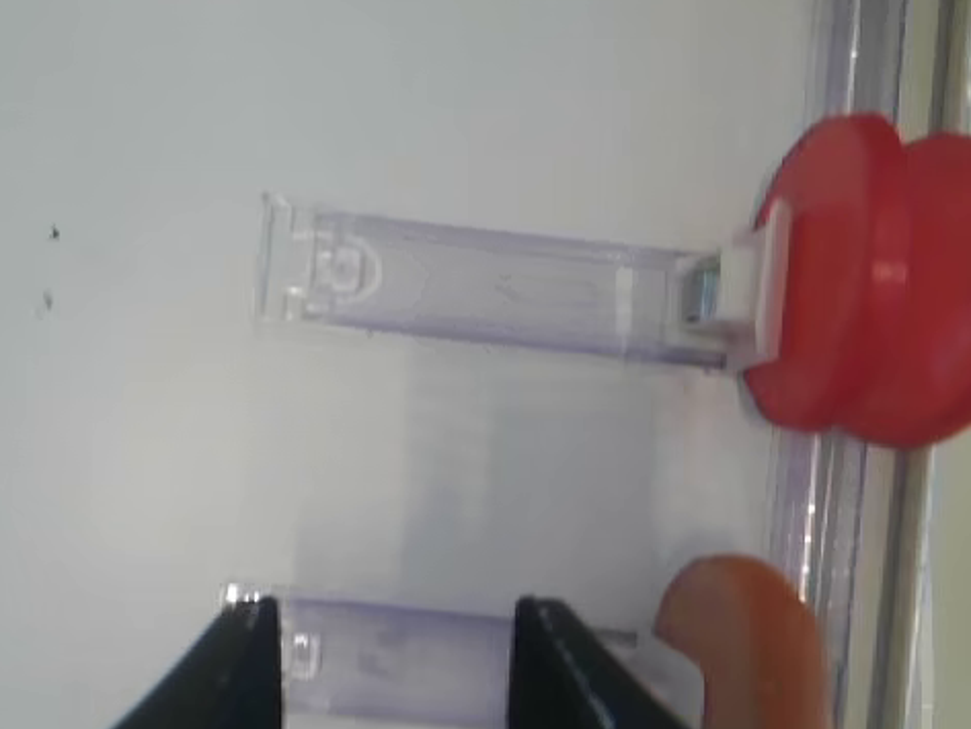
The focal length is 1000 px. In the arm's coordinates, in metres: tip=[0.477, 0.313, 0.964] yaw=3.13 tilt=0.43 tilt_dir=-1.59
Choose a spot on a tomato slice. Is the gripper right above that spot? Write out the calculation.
Tomato slice: pixel (842, 185)
Going straight down, the gripper lands at: (385, 533)
Gap right in the image ≈ 0.110 m
Gap up in the image ≈ 0.088 m
Image right, in the arm's axes = (cos(yaw), sin(yaw)) = (cos(3.13), sin(3.13)) = (-1.000, 0.012)
Image up, in the arm's axes = (-sin(yaw), cos(yaw)) = (-0.012, -1.000)
Move = gap right · image right + gap up · image up = 0.110 · (-1.000, 0.012) + 0.088 · (-0.012, -1.000) = (-0.111, -0.087) m
Goal = tip + move = (0.477, 0.313) + (-0.111, -0.087) = (0.366, 0.226) m
Length of the move = √((-0.111)² + (-0.087)²) = 0.141 m
Lined up (within 0.02 m)? 0.141 ≥ 0.02, so no
